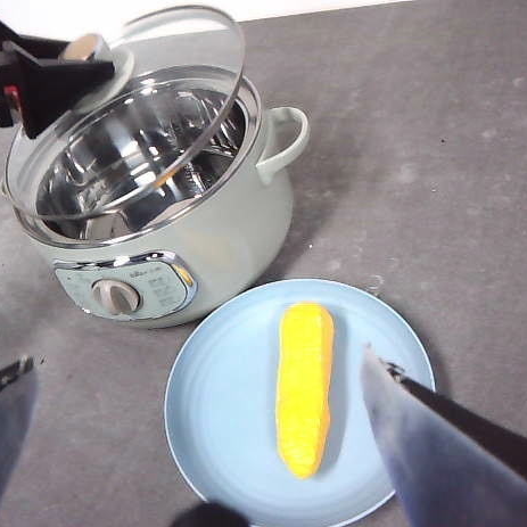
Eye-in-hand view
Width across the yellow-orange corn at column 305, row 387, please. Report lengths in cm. Maybe 3.6 cm.
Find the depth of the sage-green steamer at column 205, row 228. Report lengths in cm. Close to 39.1 cm.
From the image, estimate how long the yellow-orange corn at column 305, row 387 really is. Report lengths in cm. 12.9 cm end to end.
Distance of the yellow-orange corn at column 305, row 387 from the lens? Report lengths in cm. It's 36.2 cm away.
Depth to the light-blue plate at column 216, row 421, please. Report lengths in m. Maybe 0.405 m.
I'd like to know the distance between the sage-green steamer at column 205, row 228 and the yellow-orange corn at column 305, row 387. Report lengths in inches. Roughly 5.4 in in a straight line.
